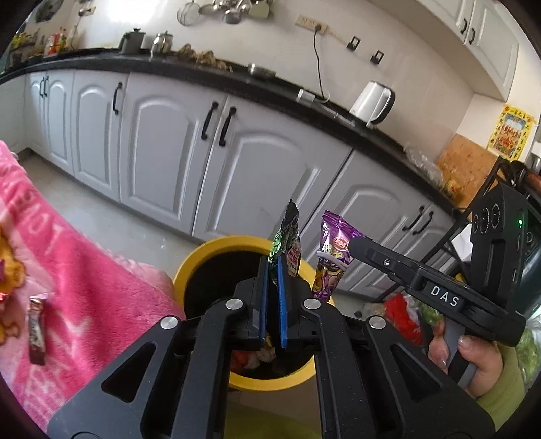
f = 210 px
the spot at pixel (143, 159) observed depth: 0.65 metres
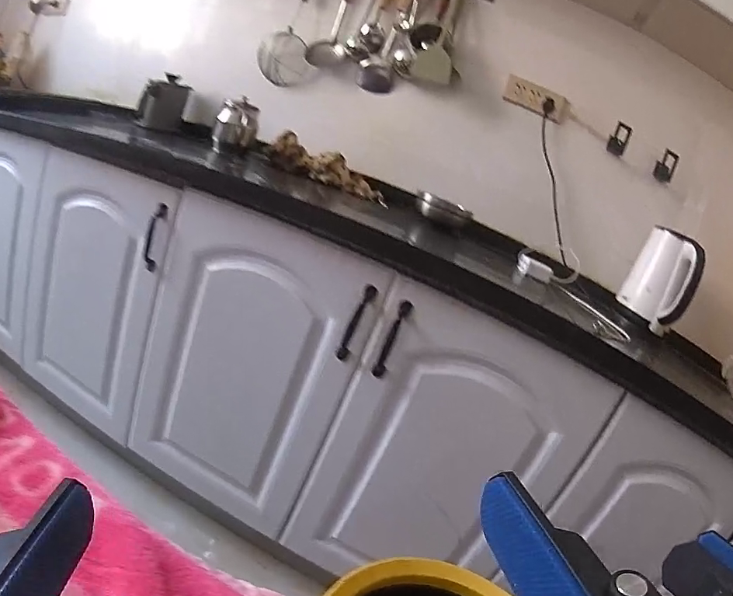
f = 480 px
the spot at pixel (563, 65) observed depth: 1.06 metres
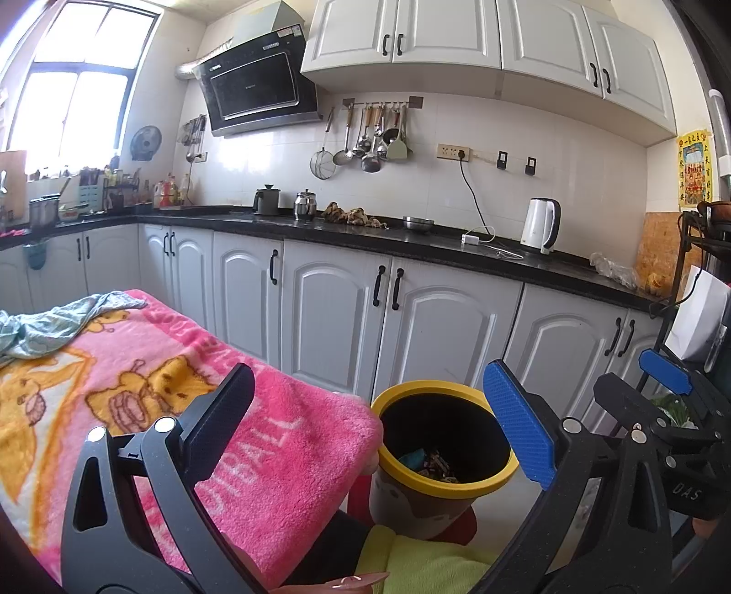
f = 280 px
the spot at pixel (251, 95) observed depth: 1.28 metres
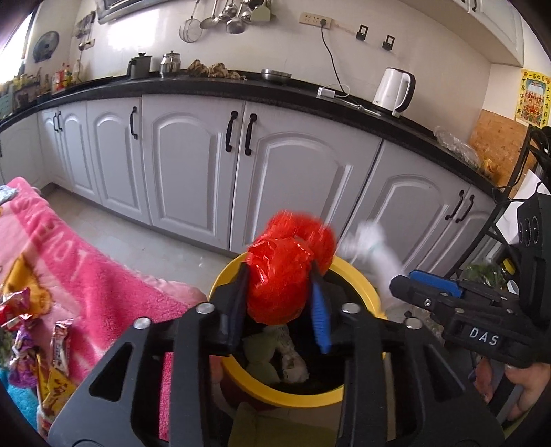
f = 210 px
the spot at pixel (439, 176) observed depth: 0.51 metres
